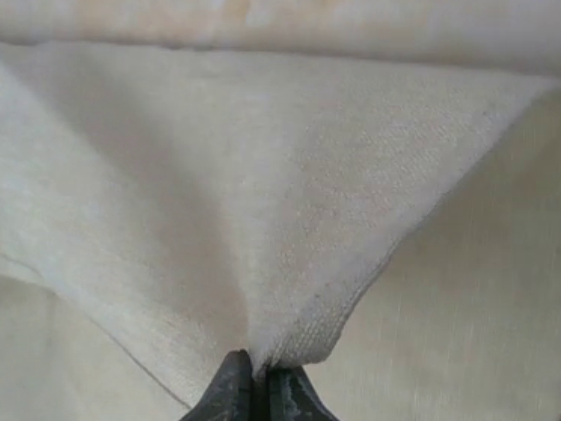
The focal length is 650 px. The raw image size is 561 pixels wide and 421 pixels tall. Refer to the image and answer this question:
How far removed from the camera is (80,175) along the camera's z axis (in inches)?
9.76

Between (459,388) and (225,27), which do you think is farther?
(225,27)

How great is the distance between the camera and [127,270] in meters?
0.22

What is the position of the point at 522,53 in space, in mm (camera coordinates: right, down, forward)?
(71, -46, 196)

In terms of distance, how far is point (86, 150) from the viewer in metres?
0.25

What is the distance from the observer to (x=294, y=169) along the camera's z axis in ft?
0.69

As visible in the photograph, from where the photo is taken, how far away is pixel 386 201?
0.19m

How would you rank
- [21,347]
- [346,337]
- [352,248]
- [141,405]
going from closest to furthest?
[352,248]
[346,337]
[141,405]
[21,347]

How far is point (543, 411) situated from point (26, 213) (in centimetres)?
20.2

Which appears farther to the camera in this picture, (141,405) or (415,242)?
(141,405)

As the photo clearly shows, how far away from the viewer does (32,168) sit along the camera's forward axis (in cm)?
26.1

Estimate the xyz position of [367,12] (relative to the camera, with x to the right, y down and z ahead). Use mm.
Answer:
(29, -66, 225)

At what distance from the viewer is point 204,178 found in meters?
0.23

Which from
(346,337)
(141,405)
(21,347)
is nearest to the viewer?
(346,337)

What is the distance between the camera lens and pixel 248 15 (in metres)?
0.25

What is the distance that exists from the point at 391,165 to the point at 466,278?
4.4 cm

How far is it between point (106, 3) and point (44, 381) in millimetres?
192

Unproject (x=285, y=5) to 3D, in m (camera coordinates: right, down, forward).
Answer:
(0.002, -0.074, 0.244)

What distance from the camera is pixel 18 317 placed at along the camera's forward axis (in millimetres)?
349

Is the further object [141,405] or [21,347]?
[21,347]

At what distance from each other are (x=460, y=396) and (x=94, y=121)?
17.0 cm
